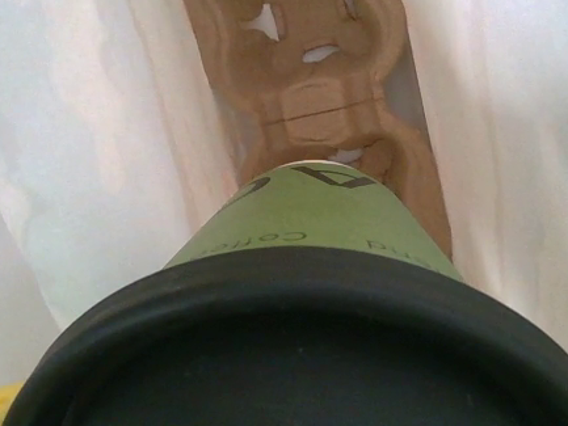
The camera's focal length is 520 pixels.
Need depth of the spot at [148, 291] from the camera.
6.4 centimetres

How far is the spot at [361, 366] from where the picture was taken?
6.0 centimetres

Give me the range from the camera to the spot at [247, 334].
6.4 centimetres

